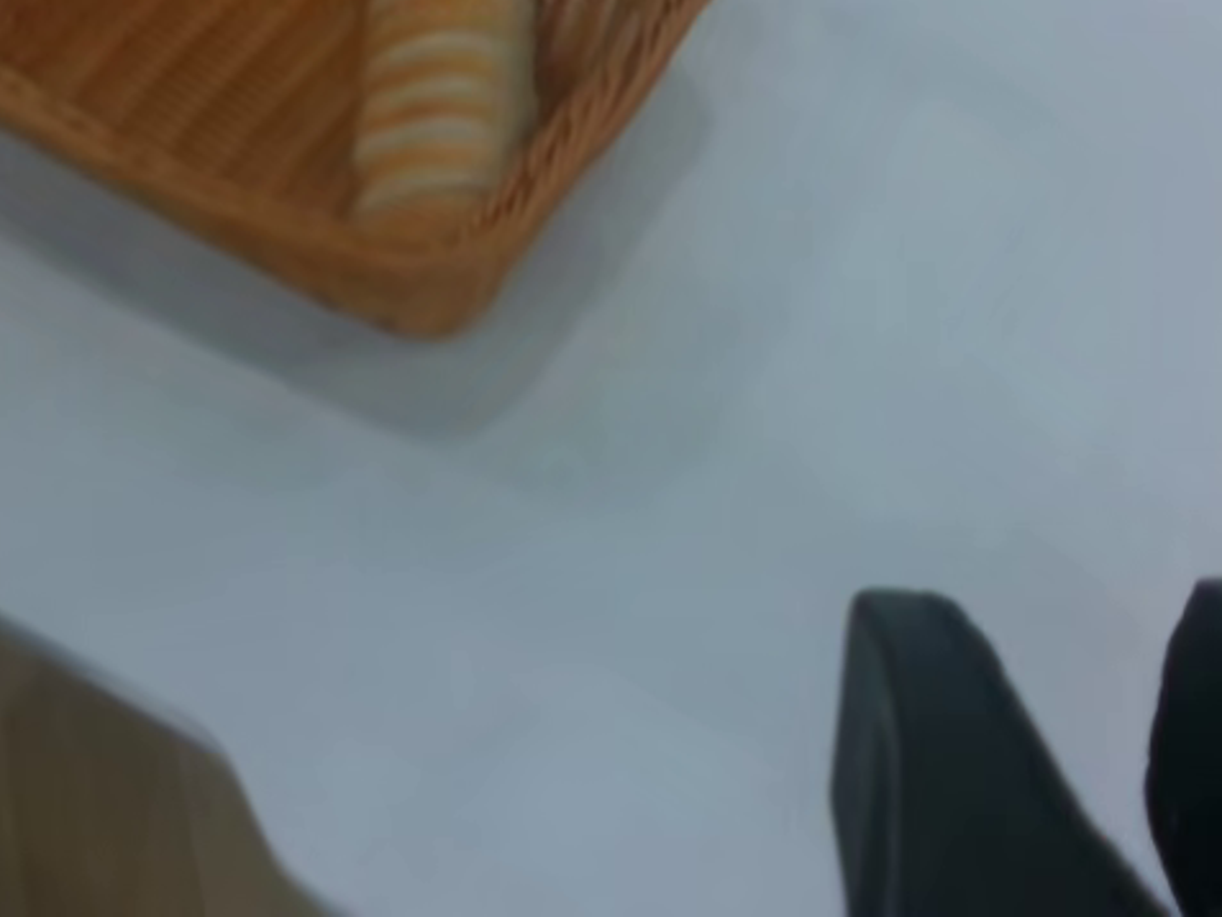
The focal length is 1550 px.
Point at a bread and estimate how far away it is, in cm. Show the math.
Location: (447, 85)
Edges: (364, 65), (530, 80)
Span in the image = sqrt((530 - 364)^2 + (80 - 65)^2) = 167 px
Real span: about 5.9 cm
Depth = focal length * real span / span in the image = 1550 * 5.9 / 167 = 54.8 cm
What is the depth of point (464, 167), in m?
0.51
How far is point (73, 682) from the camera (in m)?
0.47
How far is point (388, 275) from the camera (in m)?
0.45
